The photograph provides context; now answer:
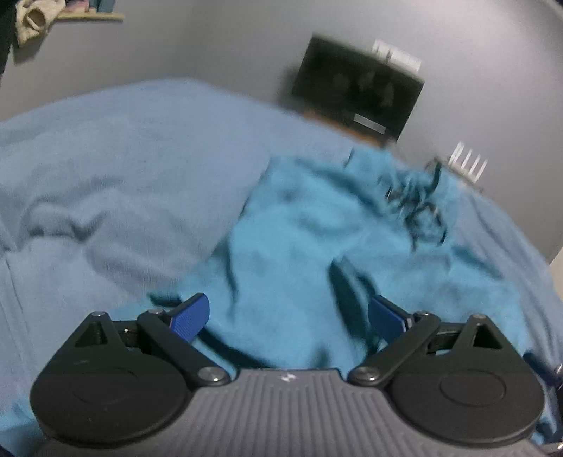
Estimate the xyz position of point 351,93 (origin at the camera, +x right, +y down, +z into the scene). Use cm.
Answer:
(43.9, -97.2, 157.3)

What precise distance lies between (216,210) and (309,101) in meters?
1.657

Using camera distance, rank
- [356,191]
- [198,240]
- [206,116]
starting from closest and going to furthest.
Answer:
[198,240] < [356,191] < [206,116]

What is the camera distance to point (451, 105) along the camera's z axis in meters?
1.518

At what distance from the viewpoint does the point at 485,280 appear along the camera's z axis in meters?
0.442

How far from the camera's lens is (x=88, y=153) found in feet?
1.027

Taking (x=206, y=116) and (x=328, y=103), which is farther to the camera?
(x=328, y=103)

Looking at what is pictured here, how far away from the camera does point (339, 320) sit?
269 mm

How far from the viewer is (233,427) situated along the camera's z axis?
4.7cm

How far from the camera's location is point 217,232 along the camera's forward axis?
309 mm

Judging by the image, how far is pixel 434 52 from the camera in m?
1.365

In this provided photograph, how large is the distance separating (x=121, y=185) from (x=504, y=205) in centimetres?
255.1

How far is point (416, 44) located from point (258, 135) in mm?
1717

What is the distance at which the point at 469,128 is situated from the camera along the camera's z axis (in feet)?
5.073

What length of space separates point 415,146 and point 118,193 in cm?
200.3

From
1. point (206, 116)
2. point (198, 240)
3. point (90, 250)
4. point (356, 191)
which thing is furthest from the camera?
point (206, 116)

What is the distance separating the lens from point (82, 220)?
9.22 inches

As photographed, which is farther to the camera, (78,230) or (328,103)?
(328,103)

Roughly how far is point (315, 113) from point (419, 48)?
99.2 centimetres

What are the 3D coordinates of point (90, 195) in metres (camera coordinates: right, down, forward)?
(-0.255, -0.052, 0.269)

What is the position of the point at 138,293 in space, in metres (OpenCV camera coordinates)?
(-0.138, 0.054, 0.212)

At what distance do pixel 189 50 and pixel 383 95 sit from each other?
1.732 metres
